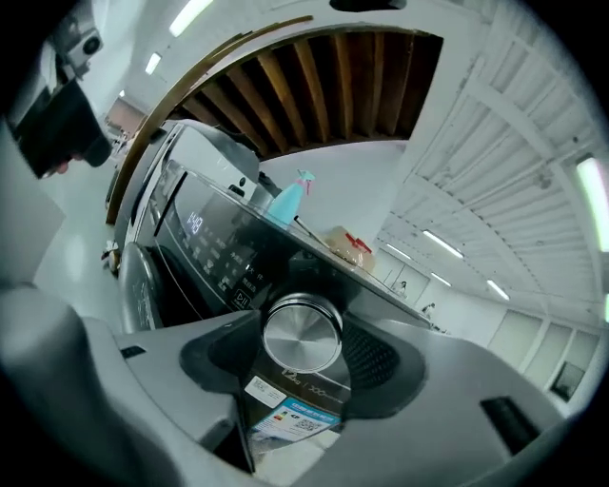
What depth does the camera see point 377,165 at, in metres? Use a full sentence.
From the viewpoint of this photo, point 377,165 is 1.569 metres away.
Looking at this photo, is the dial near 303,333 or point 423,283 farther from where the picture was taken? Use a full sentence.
Seen from the camera, of the dial near 303,333 and point 423,283 the further one is point 423,283.
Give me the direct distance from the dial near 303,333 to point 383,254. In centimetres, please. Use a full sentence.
Measured in 3D, the distance from the dial near 303,333 to point 383,254 is 683.2 centimetres.
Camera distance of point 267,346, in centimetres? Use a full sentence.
Point 267,346 is at a depth of 8.7 centimetres.
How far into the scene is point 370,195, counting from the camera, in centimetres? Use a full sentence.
The camera is separated from point 370,195 by 161.7 centimetres.
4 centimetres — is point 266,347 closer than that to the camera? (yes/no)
No.
